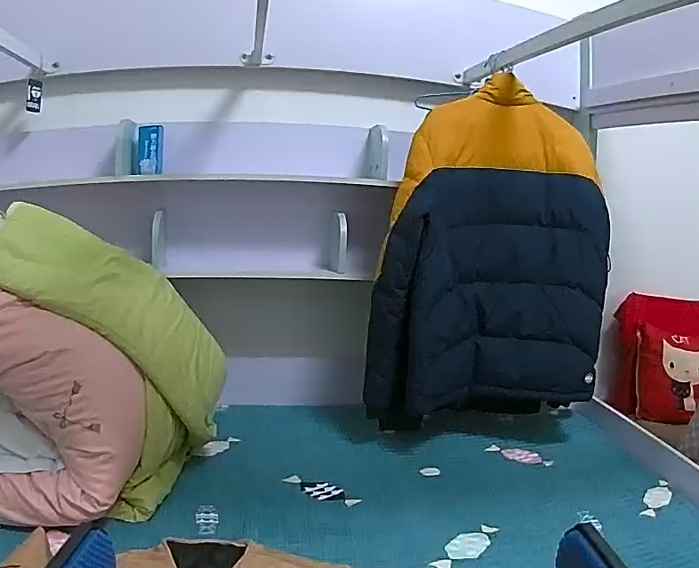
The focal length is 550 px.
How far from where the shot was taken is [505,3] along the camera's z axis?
1.46 metres

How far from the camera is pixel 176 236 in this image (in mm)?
1367

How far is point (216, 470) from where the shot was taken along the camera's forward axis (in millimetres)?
1123

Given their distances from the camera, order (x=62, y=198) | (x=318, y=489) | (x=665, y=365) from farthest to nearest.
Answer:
(x=665, y=365)
(x=62, y=198)
(x=318, y=489)

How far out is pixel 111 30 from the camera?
1.27m

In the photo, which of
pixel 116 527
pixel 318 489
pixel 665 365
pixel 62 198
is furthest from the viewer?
pixel 665 365

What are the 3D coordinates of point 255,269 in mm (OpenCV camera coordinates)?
(-233, -38, 1363)

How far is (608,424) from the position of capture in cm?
135.7

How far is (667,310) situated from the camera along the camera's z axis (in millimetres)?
1657

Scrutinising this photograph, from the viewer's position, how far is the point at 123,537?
0.84 meters

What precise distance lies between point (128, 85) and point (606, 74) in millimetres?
1320

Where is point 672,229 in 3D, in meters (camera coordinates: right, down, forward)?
(1.144, -0.236, 1.719)

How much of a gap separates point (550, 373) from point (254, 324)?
30.85 inches

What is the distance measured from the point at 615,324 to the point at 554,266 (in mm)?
670

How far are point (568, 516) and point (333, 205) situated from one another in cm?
93.6

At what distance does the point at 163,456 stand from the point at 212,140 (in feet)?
2.68

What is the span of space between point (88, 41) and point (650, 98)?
144.4 cm

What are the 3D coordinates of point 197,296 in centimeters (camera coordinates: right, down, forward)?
(-40.6, 2.7, 144.3)

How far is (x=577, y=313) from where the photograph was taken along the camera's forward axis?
3.982ft

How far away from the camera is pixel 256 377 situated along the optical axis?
4.950 feet

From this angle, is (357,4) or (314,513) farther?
(357,4)

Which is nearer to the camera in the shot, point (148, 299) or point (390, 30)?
point (148, 299)
